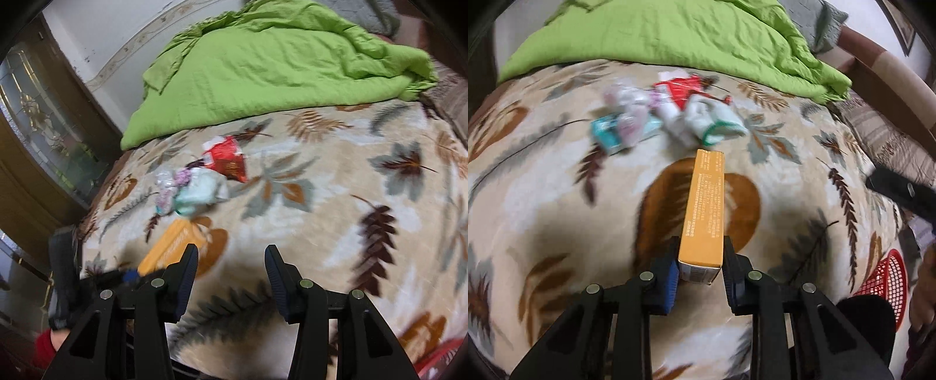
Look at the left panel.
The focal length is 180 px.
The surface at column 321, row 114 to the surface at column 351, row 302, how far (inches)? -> 17.0 inches.
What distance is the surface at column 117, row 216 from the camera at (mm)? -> 431 millimeters.
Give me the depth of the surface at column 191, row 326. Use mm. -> 191 millimeters.
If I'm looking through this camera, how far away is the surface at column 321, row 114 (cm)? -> 36.0 centimeters.
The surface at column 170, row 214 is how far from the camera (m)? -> 0.343 meters.
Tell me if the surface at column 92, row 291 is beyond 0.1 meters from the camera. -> Yes.
